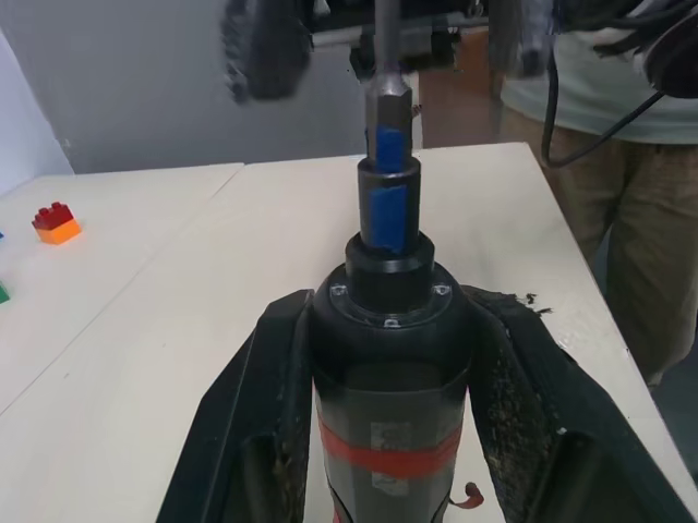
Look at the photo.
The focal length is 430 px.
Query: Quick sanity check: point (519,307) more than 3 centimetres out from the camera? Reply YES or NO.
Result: YES
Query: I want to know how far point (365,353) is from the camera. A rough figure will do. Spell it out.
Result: Eight centimetres
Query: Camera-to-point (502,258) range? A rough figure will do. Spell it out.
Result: Thirty-five centimetres
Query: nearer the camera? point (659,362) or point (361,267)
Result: Point (361,267)
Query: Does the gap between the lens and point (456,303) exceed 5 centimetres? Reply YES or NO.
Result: YES
